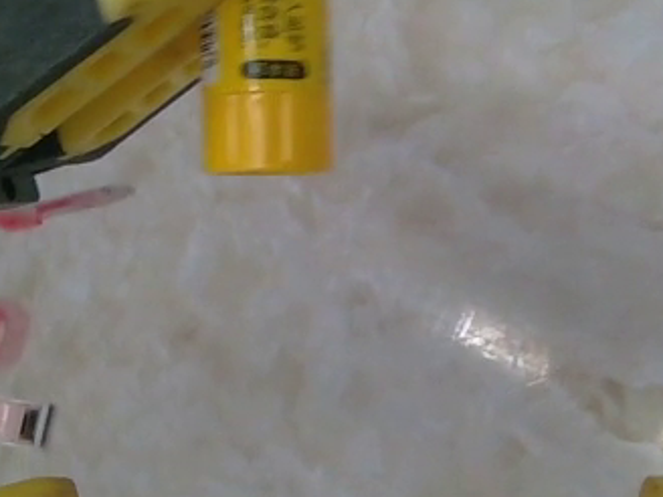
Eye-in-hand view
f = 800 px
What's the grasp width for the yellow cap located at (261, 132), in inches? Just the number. 0.6
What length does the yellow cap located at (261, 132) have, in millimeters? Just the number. 23
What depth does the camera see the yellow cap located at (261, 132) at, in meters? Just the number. 0.143
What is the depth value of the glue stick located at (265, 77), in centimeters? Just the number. 14.2
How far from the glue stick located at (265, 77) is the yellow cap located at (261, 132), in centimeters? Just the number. 1.0
